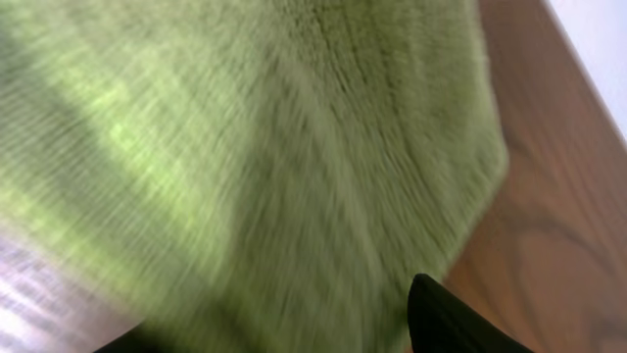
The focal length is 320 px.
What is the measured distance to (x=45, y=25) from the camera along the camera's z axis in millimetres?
95

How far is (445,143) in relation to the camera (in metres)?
0.153

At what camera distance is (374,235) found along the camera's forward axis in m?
0.142

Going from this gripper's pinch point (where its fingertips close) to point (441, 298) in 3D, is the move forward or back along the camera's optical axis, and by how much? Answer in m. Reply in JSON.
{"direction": "back", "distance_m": 0.020}

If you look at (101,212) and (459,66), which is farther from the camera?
(459,66)

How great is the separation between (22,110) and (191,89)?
49 millimetres

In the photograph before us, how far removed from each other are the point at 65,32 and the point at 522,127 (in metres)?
0.204

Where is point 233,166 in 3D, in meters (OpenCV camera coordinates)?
(-0.031, -0.004, 0.119)

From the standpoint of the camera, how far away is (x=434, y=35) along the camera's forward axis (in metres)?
0.145

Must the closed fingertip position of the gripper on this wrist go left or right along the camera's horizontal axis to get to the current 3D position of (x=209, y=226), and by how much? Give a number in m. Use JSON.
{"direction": "left", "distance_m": 0.038}

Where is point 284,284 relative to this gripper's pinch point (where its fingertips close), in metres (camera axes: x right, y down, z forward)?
(-0.012, 0.010, 0.033)

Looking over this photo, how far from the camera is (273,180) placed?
12.5 centimetres

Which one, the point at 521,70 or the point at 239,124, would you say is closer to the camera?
the point at 239,124

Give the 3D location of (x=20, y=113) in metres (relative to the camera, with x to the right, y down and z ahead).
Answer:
(-0.089, -0.019, 0.095)

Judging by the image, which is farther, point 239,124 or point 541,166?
point 541,166

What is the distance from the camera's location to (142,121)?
10.7cm

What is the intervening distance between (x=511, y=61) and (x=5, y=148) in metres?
0.214

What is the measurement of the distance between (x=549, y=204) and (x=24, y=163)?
0.795ft

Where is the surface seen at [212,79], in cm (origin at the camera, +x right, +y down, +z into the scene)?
(-3.7, -3.5, 11.4)

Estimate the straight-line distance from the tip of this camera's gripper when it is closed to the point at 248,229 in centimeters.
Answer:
3.9

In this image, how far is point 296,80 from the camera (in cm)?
12.5

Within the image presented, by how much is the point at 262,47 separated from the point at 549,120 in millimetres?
164

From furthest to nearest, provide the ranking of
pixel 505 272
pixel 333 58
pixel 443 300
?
pixel 505 272 → pixel 333 58 → pixel 443 300

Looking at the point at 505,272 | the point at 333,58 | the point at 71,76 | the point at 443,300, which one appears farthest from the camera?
the point at 505,272

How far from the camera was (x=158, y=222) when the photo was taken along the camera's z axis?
4.35 inches

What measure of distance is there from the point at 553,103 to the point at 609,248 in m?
0.112

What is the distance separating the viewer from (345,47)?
131mm
